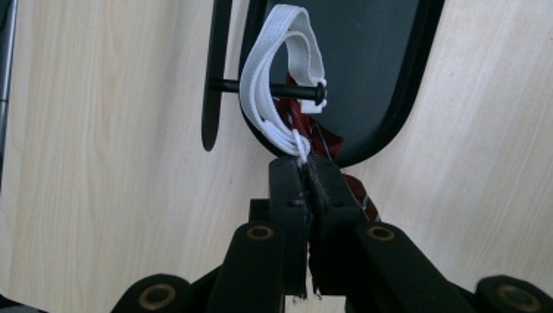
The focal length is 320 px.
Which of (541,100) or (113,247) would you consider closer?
(541,100)

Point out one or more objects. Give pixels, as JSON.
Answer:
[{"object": "peg", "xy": [296, 93]}]

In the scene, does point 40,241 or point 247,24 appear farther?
point 40,241

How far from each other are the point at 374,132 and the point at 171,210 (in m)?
0.22

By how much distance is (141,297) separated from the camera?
55 mm

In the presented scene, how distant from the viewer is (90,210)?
34.9 cm

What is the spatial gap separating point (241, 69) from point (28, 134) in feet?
0.81

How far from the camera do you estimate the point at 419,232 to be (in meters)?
0.31

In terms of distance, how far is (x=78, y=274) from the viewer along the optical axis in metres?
0.36

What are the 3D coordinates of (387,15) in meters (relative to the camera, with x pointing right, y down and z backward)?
(0.098, -0.125, -0.284)

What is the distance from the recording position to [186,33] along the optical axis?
12.04 inches

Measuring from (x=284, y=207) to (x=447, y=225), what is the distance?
0.29 m

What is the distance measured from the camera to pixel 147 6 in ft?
1.00

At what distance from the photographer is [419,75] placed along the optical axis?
28.2 cm

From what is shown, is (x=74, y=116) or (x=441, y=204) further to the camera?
(x=74, y=116)

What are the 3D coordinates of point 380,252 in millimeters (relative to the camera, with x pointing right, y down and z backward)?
(21, 20, -66)

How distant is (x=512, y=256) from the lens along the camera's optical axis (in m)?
0.31

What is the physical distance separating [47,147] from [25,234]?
111 mm
